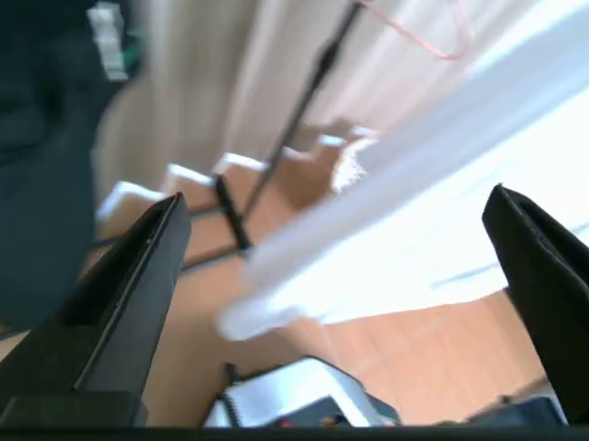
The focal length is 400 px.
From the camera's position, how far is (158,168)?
1.19 metres

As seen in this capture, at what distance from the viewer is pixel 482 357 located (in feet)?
5.17

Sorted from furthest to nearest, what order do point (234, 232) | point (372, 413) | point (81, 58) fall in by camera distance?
point (234, 232)
point (372, 413)
point (81, 58)

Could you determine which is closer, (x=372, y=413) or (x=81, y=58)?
(x=81, y=58)

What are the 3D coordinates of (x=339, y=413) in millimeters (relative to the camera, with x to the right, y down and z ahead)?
(115, 498, 1018)

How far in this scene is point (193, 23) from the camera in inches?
32.22

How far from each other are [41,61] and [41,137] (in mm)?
84

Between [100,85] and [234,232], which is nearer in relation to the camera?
[100,85]

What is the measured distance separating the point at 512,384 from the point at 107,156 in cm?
166.8

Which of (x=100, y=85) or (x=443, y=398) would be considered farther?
(x=443, y=398)

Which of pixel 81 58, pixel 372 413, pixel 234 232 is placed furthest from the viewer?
pixel 234 232

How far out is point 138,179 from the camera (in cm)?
121.4

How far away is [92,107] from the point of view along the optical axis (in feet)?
1.77

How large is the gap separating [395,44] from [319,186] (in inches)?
24.94

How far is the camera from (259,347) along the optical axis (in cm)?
124.8

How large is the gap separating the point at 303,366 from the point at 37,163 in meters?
0.79

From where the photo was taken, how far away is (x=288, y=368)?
1.02m

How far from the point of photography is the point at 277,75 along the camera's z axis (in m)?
1.05

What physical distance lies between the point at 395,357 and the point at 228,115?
103.0 centimetres

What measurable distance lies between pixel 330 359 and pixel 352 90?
89.5cm

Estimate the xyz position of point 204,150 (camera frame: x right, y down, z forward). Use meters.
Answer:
(-0.276, -0.216, 1.235)

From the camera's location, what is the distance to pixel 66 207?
55.0cm

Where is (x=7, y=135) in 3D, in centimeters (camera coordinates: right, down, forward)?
(-28.1, -8.4, 39.9)
